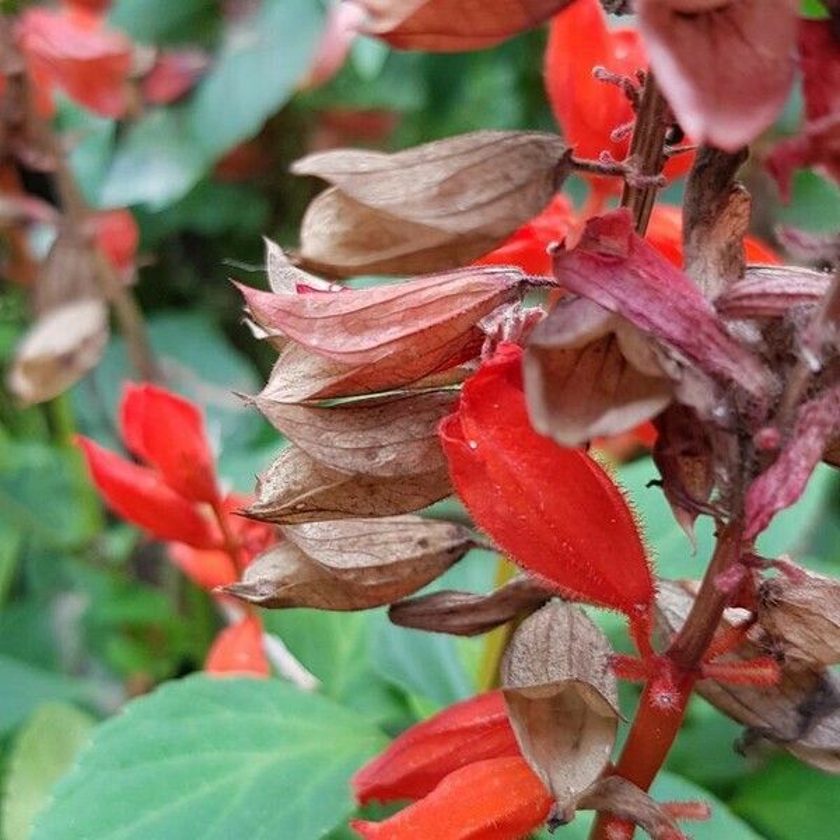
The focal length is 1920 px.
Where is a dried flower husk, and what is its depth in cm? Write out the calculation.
Location: (427, 202)
Edges: (301, 233), (567, 165)
Size in pixels = √((567 - 301)² + (233 - 165)²) = 275 px
Real size ≈ 2.0 cm
Distance from the camera = focal length × real size / size in pixels = 1920 × 2.0 / 275 = 14.0 cm
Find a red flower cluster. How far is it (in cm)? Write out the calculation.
Location: (184, 506)
Edges: (125, 391), (265, 674)
Size in pixels = √((265 - 125)² + (674 - 391)²) = 316 px
Real size ≈ 3.0 cm
Distance from the camera = focal length × real size / size in pixels = 1920 × 3.0 / 316 = 18.2 cm
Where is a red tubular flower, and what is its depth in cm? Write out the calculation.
Location: (543, 496)
Edges: (462, 392), (641, 619)
Size in pixels = √((641 - 462)² + (619 - 392)²) = 289 px
Real size ≈ 1.9 cm
Distance from the camera = focal length × real size / size in pixels = 1920 × 1.9 / 289 = 12.6 cm
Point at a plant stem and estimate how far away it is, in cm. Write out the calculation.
Location: (685, 676)
Edges: (606, 839), (741, 525)
Size in pixels = √((741 - 606)² + (839 - 525)²) = 342 px
Real size ≈ 2.4 cm
Distance from the camera = focal length × real size / size in pixels = 1920 × 2.4 / 342 = 13.5 cm
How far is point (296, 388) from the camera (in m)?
0.135
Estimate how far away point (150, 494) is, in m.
0.182
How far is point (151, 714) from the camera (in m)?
0.181
